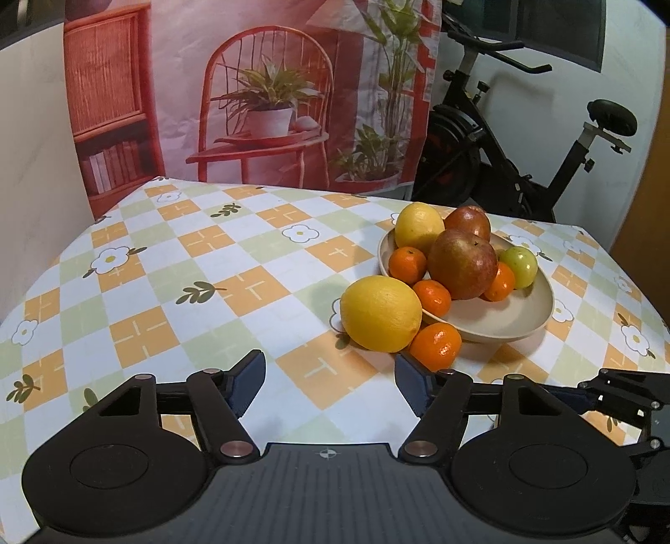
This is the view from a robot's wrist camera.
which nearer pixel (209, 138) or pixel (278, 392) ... Pixel (278, 392).
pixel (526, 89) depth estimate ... 101.0 centimetres.
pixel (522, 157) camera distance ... 117.5 centimetres.
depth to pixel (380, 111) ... 99.6 centimetres.
